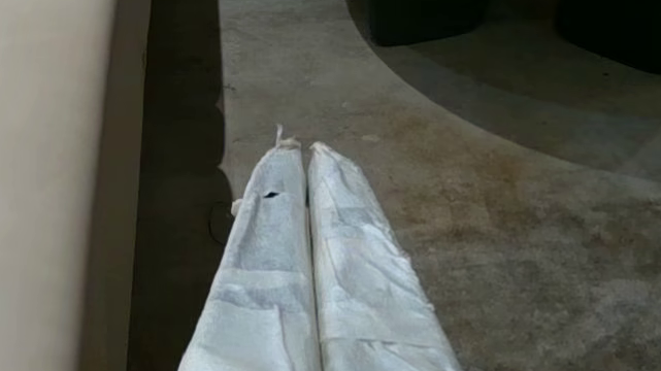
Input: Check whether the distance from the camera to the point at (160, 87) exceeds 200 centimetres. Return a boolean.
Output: false
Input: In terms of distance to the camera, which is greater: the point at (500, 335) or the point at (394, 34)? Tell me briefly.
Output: the point at (394, 34)
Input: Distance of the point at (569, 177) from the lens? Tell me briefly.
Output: 108.7 centimetres, roughly.
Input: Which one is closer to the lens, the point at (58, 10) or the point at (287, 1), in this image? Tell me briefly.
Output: Closer: the point at (58, 10)
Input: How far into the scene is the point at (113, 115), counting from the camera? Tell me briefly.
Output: About 54.2 centimetres from the camera.
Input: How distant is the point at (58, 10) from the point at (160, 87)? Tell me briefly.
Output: Around 60.4 centimetres, point to point.
